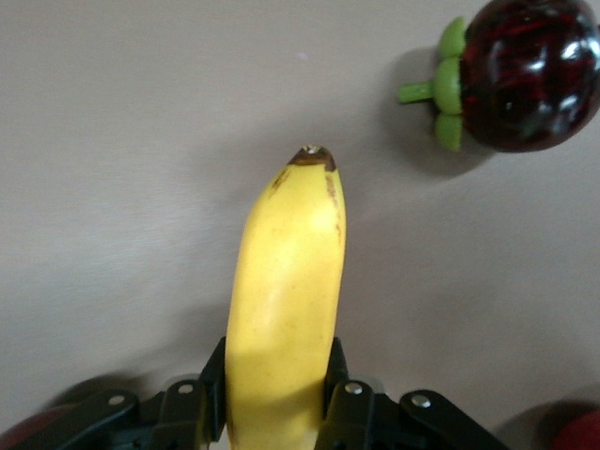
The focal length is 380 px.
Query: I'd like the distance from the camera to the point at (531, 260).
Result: Roughly 19.2 centimeters
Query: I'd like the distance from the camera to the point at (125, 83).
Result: Roughly 17.6 centimeters
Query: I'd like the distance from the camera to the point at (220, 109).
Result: Roughly 17.9 centimeters
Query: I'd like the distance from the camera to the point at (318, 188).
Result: Roughly 12.7 centimeters
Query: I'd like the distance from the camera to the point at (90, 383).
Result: Roughly 18.6 centimeters
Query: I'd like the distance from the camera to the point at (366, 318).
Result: Roughly 19.1 centimeters
